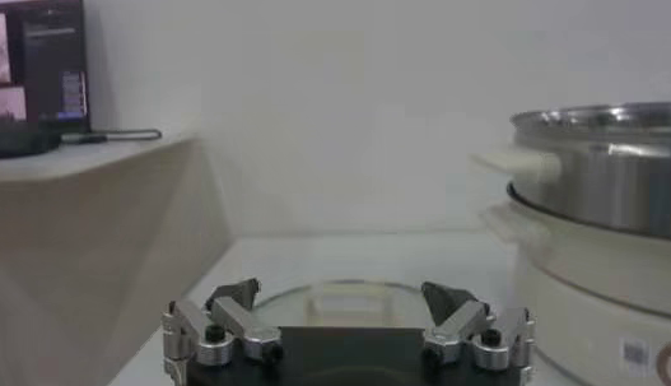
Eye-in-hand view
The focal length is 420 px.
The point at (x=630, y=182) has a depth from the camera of 300mm.
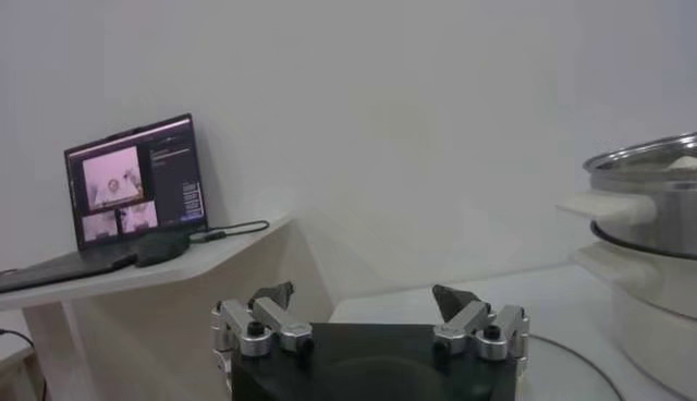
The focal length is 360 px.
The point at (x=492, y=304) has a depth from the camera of 581mm.
